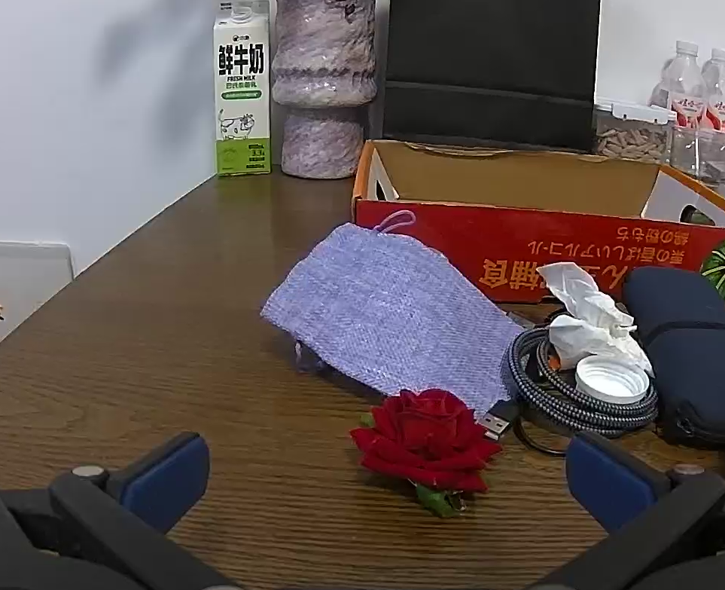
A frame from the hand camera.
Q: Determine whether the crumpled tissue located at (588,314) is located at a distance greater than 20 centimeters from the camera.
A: Yes
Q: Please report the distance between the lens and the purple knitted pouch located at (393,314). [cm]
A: It's about 30.4 centimeters away.
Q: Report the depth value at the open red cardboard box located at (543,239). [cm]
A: Its depth is about 36.7 centimeters.
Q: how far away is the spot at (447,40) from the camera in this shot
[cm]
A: Roughly 61.8 centimeters.
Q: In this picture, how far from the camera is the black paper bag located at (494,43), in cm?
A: Estimated at 61.1 centimeters.
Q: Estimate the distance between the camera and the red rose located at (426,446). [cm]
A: I'd estimate 21.9 centimeters.
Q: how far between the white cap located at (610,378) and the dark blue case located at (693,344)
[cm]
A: I get 5.4 centimeters.
